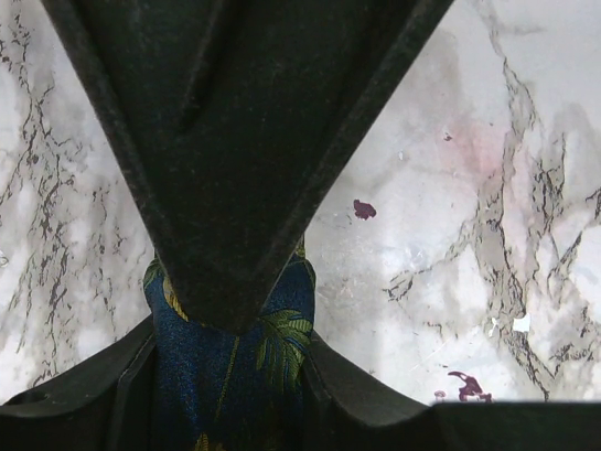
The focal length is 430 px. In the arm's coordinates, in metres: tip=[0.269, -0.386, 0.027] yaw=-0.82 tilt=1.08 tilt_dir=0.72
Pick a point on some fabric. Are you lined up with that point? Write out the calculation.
Fabric: pixel (227, 397)
Going straight down, the gripper lands at: (232, 324)
Gap right in the picture ≈ -0.001 m
Gap up in the picture ≈ -0.021 m
Picture right, in the arm's axes = (cos(yaw), sin(yaw)) = (cos(-0.82), sin(-0.82)) = (0.682, -0.731)
Picture up, in the arm's axes = (-sin(yaw), cos(yaw)) = (0.731, 0.682)
Move = gap right × picture right + gap up × picture up = -0.001 × (0.682, -0.731) + (-0.021) × (0.731, 0.682) = (-0.016, -0.014) m
Target = tip + move = (0.269, -0.386) + (-0.016, -0.014) = (0.253, -0.400) m
Length of the move = √((-0.016)² + (-0.014)²) = 0.021 m
Lined up (within 0.02 m)? 0.021 ≥ 0.02, so no
